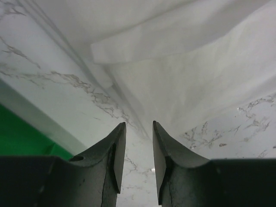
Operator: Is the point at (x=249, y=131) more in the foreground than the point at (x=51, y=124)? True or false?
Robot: false
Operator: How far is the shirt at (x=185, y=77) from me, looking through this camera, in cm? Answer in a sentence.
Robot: The camera is 16.2cm from the shirt at (x=185, y=77).
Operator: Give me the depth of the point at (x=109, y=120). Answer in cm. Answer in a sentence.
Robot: The camera is 18.3cm from the point at (x=109, y=120).
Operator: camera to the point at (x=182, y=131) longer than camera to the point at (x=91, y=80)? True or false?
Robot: true
